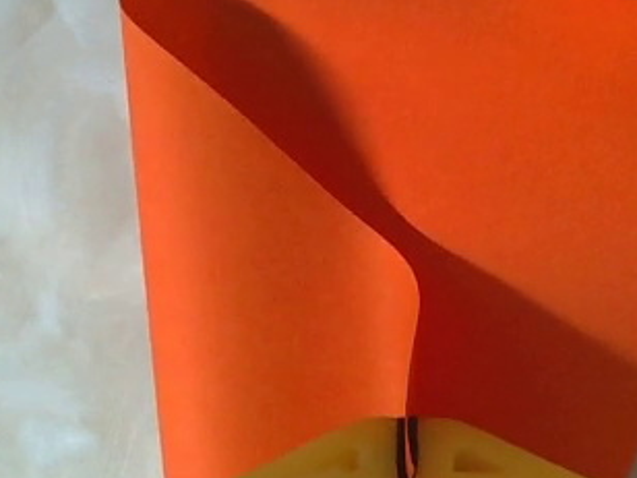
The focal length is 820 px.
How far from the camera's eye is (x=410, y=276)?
103 mm

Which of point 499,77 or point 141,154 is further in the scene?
point 141,154

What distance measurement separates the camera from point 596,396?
0.091 m

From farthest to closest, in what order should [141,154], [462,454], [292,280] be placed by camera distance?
[141,154]
[292,280]
[462,454]

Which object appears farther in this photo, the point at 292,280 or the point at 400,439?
the point at 292,280

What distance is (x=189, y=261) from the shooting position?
121 millimetres

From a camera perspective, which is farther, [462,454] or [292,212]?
[292,212]

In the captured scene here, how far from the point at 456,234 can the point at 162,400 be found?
0.165ft

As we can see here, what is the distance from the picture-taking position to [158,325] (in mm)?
124

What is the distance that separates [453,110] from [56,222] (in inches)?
2.97

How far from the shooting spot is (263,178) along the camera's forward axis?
117 millimetres

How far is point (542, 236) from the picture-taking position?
9.6 cm

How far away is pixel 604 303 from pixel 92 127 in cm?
9.3

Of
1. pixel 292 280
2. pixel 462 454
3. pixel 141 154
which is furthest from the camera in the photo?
pixel 141 154

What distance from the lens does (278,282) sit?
0.112m

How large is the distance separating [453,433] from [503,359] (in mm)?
13

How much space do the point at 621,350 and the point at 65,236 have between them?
0.094 m

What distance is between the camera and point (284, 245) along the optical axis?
4.44 inches

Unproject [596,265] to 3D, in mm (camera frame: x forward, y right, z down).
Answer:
(92, 32, 3)

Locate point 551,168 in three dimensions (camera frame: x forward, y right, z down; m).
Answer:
(0.096, 0.028, -0.009)

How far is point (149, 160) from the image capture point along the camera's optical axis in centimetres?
13.0

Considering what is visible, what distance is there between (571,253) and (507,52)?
0.027 metres

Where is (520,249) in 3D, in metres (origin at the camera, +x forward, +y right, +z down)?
(0.097, 0.024, 0.001)
